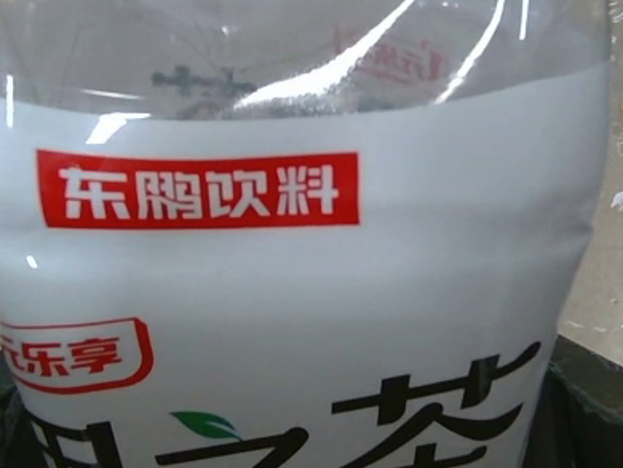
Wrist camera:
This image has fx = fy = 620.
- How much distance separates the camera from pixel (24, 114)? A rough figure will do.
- 5 centimetres
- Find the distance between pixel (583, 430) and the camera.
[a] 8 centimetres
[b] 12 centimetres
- a
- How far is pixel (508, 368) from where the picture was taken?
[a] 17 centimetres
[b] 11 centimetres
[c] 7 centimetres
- c
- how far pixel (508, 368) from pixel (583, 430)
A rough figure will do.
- 2 centimetres
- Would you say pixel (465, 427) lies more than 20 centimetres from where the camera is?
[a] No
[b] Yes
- a
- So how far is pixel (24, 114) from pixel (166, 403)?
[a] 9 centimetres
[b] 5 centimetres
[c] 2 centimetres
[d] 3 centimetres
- d
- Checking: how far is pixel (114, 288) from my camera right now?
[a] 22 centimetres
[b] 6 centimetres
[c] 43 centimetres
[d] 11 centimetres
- b
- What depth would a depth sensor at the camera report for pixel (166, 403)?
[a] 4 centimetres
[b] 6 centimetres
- b
